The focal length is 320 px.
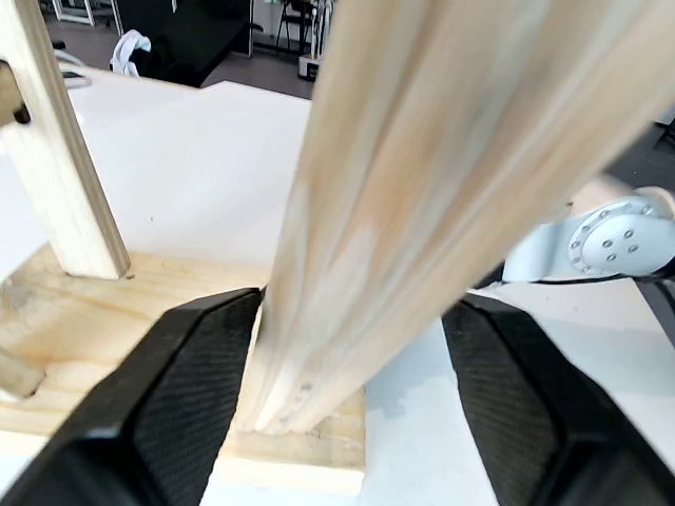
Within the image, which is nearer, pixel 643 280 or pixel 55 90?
pixel 55 90

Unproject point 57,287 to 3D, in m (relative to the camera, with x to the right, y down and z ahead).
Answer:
(-0.183, 0.007, 0.204)

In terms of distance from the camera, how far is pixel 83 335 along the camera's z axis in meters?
0.18

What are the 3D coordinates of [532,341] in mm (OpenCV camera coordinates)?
(36, 13, 62)

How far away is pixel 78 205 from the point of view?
0.18 m

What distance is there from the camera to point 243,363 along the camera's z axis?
87 mm

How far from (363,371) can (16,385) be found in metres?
0.18

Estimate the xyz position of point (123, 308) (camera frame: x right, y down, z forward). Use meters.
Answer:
(-0.138, 0.020, 0.200)

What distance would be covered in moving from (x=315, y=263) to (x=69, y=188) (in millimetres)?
177

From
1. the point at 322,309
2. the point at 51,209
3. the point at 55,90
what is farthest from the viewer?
the point at 51,209

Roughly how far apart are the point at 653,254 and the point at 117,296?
34.0 cm

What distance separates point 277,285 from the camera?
0.08 meters

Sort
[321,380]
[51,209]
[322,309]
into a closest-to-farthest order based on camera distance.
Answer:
1. [322,309]
2. [321,380]
3. [51,209]

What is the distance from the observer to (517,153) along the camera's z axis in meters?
0.05

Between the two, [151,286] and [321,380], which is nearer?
[321,380]

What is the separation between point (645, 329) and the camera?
297mm

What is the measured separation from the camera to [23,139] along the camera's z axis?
149 millimetres

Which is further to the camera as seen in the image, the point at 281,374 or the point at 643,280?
the point at 643,280

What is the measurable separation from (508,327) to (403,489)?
145 millimetres

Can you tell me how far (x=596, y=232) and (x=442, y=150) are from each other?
194 millimetres

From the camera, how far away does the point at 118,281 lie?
21.3cm

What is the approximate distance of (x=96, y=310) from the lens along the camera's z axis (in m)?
0.20

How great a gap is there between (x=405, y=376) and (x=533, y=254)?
0.11 metres
